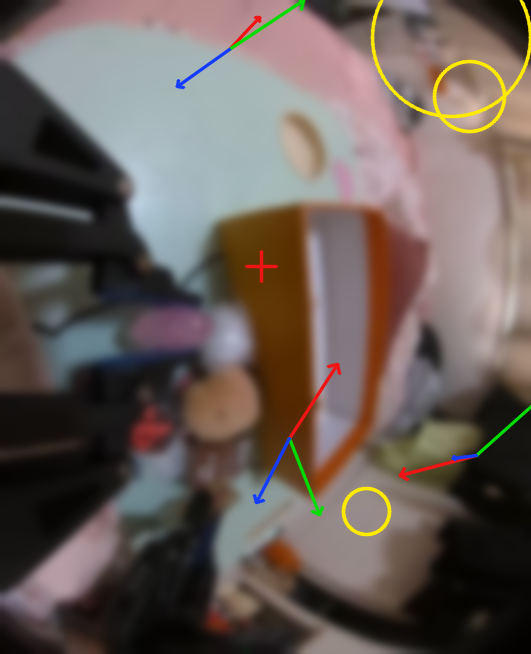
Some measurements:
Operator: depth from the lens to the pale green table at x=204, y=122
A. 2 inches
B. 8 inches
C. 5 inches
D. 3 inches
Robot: C
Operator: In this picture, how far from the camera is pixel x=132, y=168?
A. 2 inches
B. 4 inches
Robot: B
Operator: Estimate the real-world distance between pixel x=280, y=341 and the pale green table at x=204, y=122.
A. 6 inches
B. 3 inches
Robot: A
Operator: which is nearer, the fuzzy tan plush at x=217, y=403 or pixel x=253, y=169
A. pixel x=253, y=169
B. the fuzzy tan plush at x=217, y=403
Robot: B
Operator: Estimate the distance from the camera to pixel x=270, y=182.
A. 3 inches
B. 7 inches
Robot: B
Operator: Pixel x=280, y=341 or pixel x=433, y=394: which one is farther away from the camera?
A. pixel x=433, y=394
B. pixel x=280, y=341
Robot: A
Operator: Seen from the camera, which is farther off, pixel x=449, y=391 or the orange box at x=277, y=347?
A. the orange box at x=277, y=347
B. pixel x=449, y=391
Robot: B
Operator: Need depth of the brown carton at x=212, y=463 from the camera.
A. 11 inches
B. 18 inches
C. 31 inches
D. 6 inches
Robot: D
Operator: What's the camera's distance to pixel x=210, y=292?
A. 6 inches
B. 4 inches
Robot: A
